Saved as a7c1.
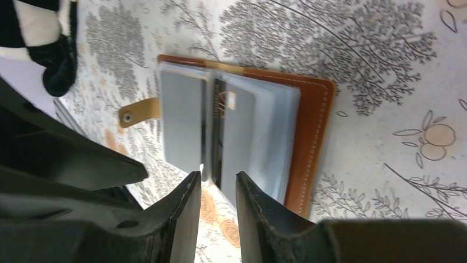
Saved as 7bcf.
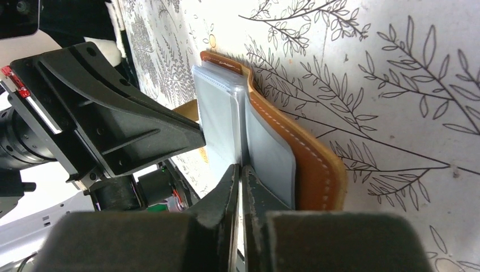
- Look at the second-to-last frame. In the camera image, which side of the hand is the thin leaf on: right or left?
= right
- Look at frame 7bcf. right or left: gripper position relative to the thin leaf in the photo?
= left
